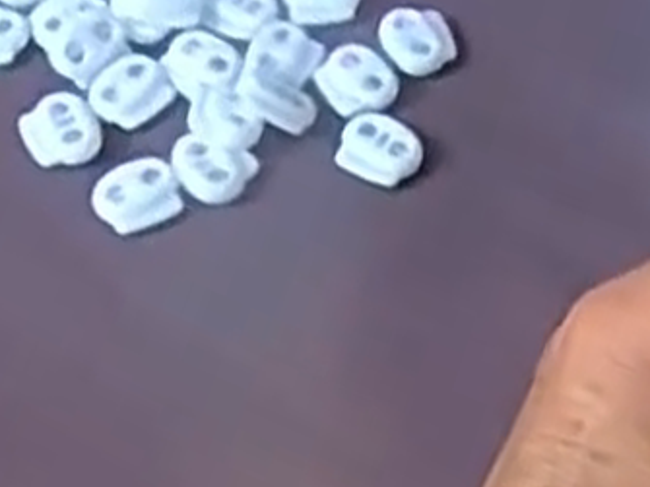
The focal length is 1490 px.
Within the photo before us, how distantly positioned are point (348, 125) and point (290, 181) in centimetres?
2.2

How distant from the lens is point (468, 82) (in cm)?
41.3

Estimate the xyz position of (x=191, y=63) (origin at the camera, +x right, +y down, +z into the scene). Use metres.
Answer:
(-0.037, -0.050, 0.414)

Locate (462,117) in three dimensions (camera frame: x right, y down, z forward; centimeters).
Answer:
(3.8, -3.4, 40.5)

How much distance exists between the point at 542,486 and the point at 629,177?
0.147 m

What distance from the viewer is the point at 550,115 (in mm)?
405

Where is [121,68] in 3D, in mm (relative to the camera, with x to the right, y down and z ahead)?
(-55, -48, 412)

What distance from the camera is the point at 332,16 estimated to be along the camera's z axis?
0.423 m

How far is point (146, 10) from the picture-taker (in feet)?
1.376

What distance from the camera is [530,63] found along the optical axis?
16.41 inches

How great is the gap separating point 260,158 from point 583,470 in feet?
0.527

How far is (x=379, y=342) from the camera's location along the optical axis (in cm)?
38.4

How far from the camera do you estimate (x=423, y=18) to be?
0.420 m

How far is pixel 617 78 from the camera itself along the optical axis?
41.2cm

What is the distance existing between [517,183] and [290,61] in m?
0.072

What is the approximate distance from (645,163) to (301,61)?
9.8 cm

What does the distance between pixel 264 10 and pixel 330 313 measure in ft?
0.303

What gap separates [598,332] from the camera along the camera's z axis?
0.901 ft
